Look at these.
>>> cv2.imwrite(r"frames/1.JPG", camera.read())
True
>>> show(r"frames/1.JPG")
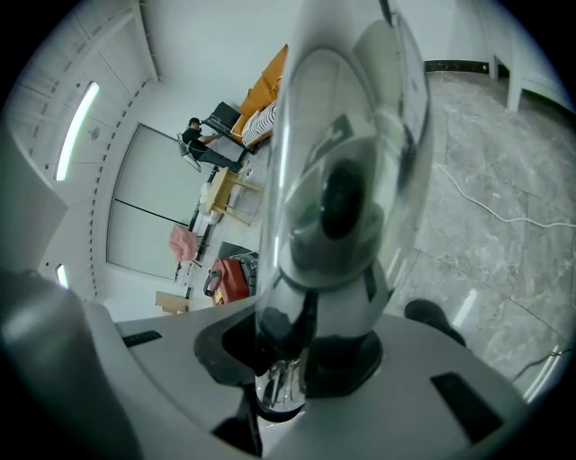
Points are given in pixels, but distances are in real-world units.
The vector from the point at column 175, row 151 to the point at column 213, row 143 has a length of 0.93 m.
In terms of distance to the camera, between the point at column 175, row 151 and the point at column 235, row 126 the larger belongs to the point at column 175, row 151.
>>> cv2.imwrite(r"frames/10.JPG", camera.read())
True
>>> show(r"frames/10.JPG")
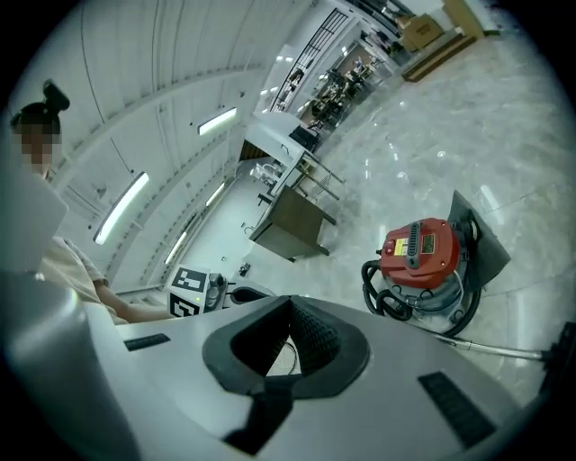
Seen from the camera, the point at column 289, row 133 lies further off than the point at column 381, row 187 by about 2.93 m.
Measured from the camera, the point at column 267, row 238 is 1.58 m away.
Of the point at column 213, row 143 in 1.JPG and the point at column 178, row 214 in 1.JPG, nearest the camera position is the point at column 213, row 143 in 1.JPG.
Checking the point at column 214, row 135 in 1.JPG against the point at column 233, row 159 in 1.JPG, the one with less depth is the point at column 214, row 135 in 1.JPG.
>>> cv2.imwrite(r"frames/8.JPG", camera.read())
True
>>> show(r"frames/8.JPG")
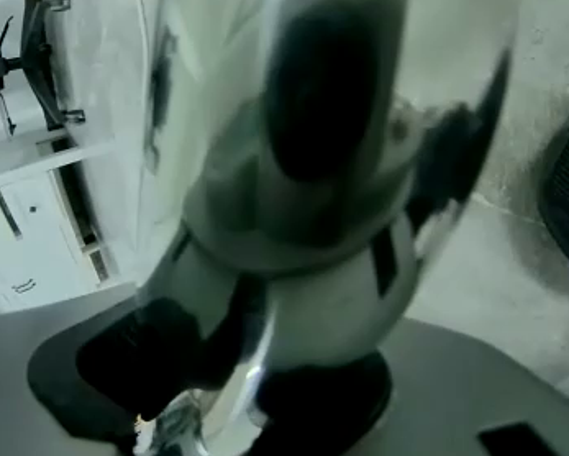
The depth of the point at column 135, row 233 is 0.68 m.
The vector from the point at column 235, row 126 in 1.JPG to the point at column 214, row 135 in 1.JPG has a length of 0.63 m.
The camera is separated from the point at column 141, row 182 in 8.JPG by 0.47 m.
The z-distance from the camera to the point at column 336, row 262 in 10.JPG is 1.26 m.
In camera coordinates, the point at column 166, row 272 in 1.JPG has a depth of 2.96 m.
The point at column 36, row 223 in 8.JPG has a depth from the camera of 0.78 m.
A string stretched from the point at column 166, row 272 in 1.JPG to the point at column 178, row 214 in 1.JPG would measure 1.76 m.
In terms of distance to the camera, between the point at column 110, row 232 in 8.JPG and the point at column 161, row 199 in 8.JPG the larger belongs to the point at column 110, row 232 in 8.JPG.
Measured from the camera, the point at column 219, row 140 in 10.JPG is 3.17 m away.
